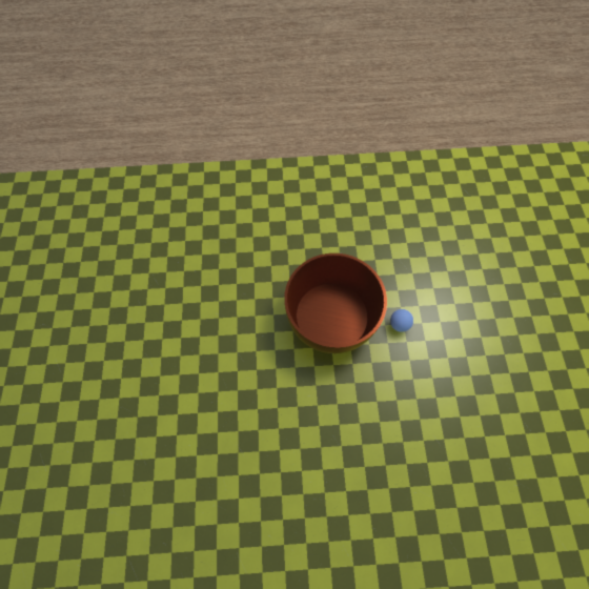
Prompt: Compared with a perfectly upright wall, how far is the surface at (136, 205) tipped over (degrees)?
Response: about 90 degrees

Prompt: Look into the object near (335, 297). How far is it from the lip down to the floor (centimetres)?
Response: about 8.1 centimetres

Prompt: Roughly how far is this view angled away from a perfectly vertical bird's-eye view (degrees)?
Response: about 24 degrees

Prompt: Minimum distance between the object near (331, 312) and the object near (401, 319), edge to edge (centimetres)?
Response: about 2.4 centimetres

